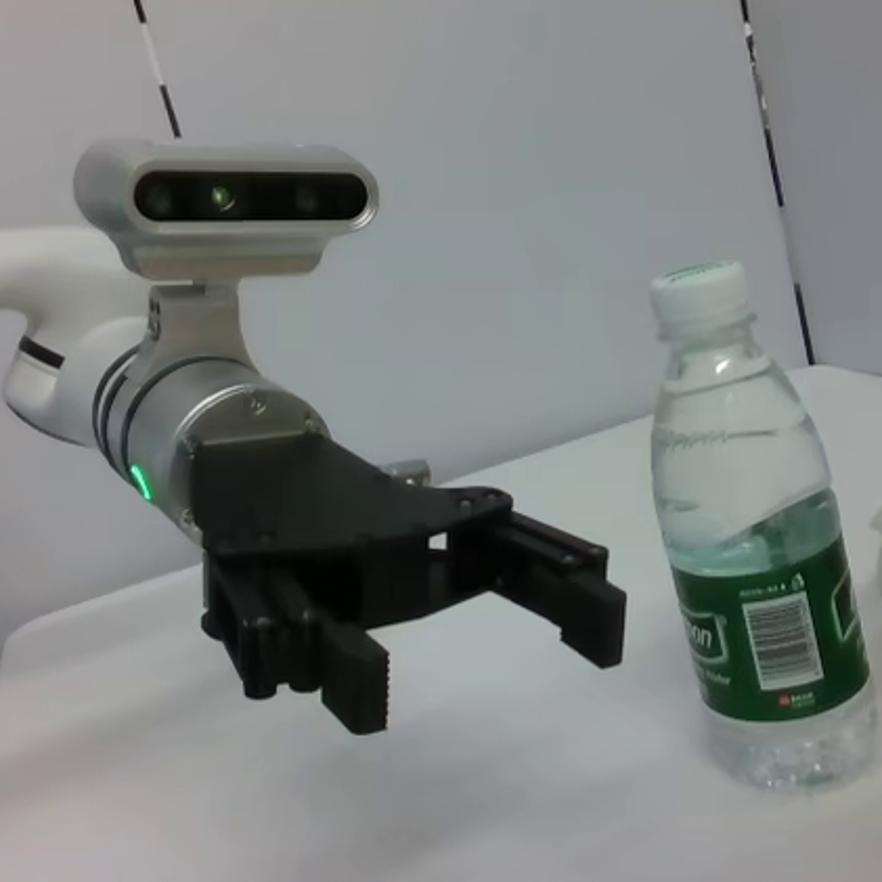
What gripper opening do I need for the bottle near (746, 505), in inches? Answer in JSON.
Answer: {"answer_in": 2.2}
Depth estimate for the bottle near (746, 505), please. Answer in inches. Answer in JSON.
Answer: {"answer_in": 16.0}
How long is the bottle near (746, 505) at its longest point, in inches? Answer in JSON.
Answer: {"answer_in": 7.0}
